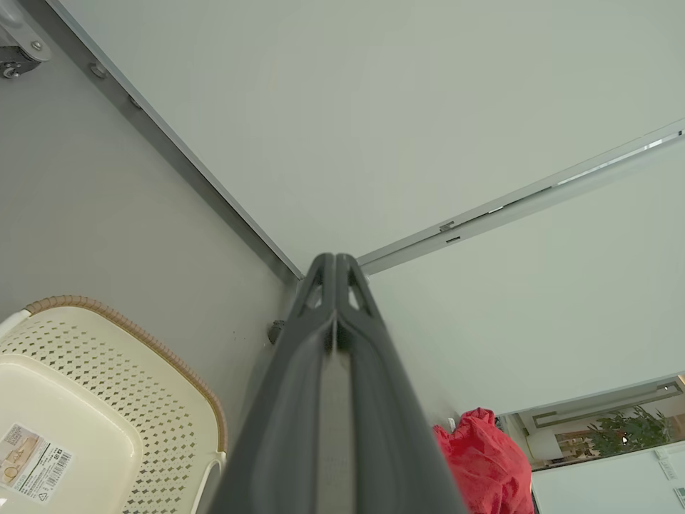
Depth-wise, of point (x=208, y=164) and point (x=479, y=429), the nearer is point (x=479, y=429).
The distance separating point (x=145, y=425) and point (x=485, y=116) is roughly 0.78m.
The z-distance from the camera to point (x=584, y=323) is 1.08m.
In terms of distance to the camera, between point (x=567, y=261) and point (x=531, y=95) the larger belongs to point (x=567, y=261).
